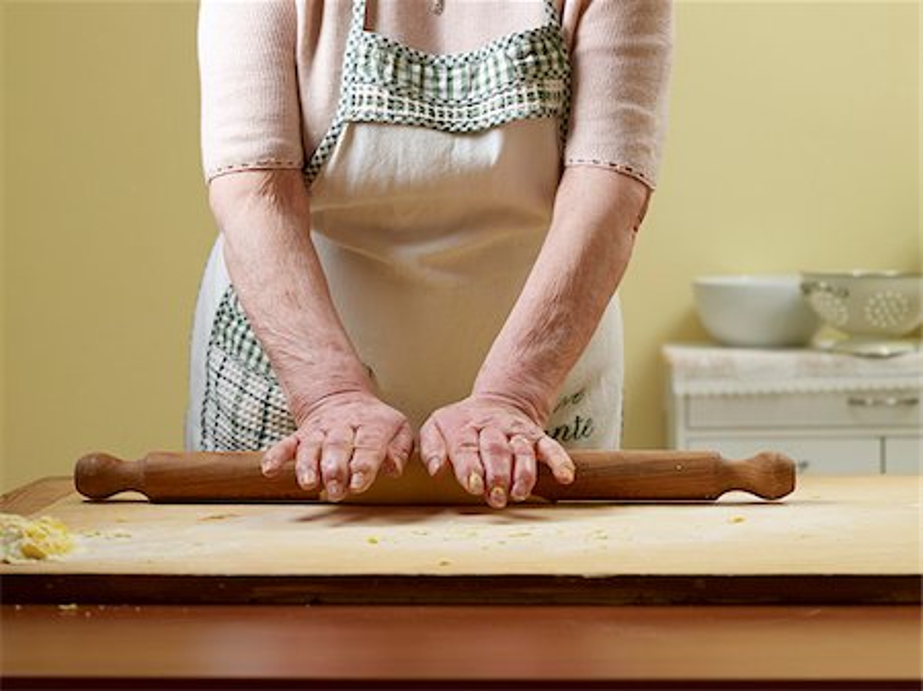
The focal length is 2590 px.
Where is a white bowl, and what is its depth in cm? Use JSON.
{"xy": [755, 310], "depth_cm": 391.7}
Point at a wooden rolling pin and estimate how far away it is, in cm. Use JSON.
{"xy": [444, 486], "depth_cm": 205.6}
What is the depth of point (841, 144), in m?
4.18
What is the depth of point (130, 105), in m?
4.12
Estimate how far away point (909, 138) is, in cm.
417.8
